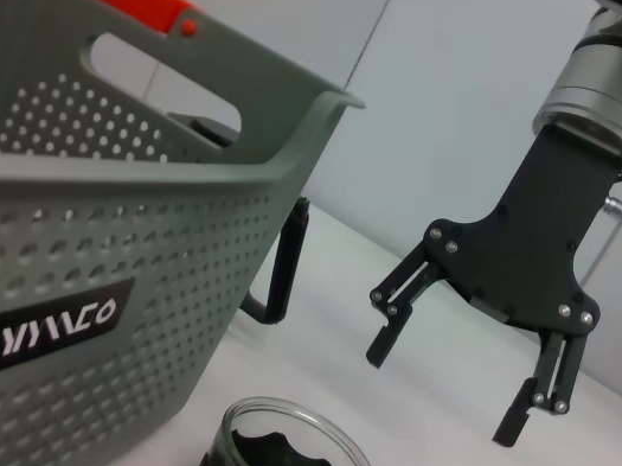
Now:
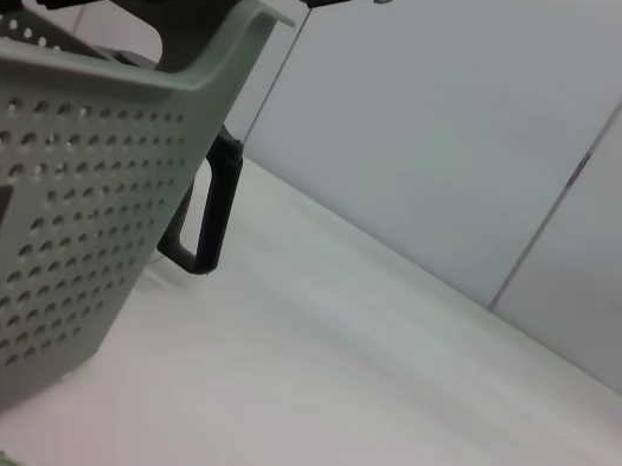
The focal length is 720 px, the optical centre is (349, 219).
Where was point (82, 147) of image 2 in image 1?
[190, 237]
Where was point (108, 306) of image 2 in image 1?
[198, 365]
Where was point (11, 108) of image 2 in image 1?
[138, 215]
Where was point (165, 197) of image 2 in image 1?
[250, 265]
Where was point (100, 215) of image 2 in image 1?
[198, 289]
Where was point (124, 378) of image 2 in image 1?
[209, 429]
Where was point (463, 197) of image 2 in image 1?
hidden
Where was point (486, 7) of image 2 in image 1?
[533, 50]
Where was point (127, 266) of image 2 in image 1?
[216, 328]
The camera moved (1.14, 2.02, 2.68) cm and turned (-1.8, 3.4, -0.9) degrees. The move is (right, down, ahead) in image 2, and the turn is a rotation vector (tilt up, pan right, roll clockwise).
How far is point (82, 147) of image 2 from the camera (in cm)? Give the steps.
In image 1: (190, 237)
Lens distortion: small
Corrected for the turn = (190, 237) rotated by (1.8, -3.4, 0.9) degrees = (144, 212)
Disparity in y = 212 - 147 = 65 px
Pixels from centre = 212 - 219 = -7 px
Depth = (focal length · move down - pixels from centre · move ahead) / disparity = (720 · 2.02 - (-7) · 2.68) / 65 = (1454.4 - (-18.76)) / 65 = 1473.16 / 65 = 22.7 cm
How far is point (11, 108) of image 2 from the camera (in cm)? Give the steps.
In image 1: (138, 215)
Lens distortion: small
Corrected for the turn = (138, 215) rotated by (1.8, -3.4, 0.9) degrees = (91, 188)
Disparity in x = 91 - 11 = 80 px
Pixels from centre = 91 - 349 = -258 px
Depth = (focal length · move right - pixels from centre · move ahead) / disparity = (720 · 1.14 - (-258) · 2.68) / 80 = (820.8 - (-691.44)) / 80 = 1512.24 / 80 = 18.9 cm
